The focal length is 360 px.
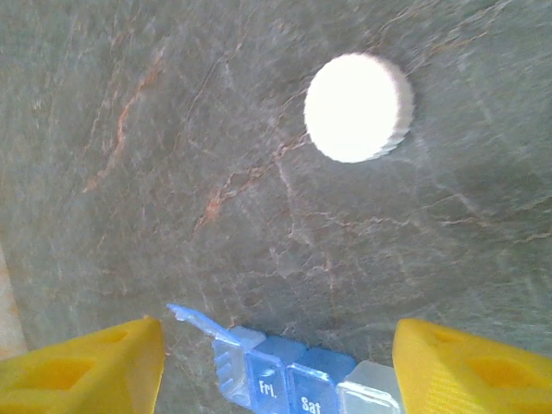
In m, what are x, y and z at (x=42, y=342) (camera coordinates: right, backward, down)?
(-0.347, -0.536, 0.201)

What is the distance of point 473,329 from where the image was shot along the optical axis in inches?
5.48

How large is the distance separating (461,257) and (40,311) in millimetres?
568

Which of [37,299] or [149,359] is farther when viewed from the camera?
[37,299]

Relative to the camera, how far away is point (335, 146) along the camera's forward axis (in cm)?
14.7

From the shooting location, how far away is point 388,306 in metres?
0.161

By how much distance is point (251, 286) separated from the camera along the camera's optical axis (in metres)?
0.216

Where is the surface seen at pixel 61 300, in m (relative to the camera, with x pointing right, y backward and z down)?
(-0.263, -0.442, 0.115)

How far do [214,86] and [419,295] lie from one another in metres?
0.151

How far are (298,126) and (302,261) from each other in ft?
0.224

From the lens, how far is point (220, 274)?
0.764 feet

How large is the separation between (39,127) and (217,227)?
0.939 ft

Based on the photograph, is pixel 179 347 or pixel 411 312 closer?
pixel 411 312

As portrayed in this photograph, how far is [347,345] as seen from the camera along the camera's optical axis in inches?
7.07

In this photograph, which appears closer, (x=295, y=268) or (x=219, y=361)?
(x=295, y=268)

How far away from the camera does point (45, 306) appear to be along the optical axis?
48.8 cm

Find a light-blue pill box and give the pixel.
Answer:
[292,378]

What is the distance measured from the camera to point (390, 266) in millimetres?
156
